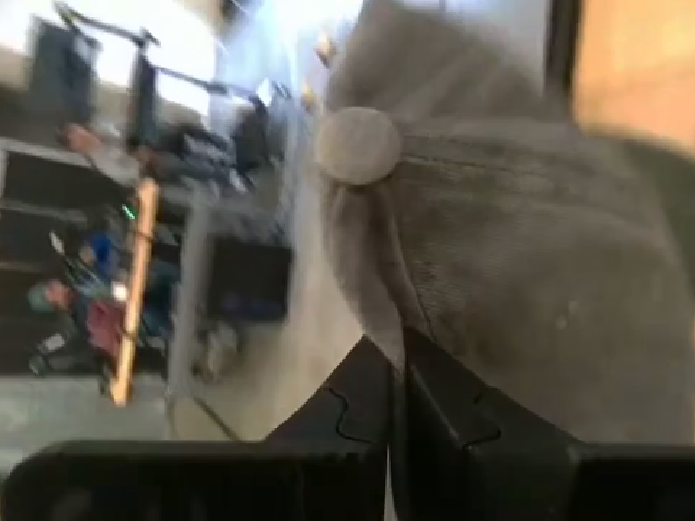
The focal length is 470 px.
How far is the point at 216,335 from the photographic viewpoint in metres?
3.222

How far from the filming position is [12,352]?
3297mm

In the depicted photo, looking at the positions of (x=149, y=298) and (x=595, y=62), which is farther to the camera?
(x=149, y=298)

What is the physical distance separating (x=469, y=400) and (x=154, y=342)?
301.5 cm

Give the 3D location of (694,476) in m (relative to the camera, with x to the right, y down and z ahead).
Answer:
(0.026, 0.016, 0.034)

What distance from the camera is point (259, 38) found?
3.628m

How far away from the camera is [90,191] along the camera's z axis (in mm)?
3349

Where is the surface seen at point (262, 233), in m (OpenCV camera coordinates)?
(-0.547, -0.172, 3.041)

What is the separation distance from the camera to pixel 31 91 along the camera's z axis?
7.953 feet

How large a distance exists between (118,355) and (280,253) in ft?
3.442

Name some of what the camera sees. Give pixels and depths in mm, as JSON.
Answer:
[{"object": "round top button", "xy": [358, 145], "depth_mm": 98}, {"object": "crown cloth", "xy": [464, 340], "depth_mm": 106}]

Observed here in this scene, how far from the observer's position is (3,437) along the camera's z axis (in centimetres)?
356.2

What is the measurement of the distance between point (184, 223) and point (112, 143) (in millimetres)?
948

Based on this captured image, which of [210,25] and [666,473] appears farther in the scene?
[210,25]

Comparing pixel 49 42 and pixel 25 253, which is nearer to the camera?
pixel 49 42

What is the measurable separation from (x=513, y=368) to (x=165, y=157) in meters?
3.260

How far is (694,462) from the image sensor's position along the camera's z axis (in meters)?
0.034

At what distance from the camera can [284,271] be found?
283.4 centimetres
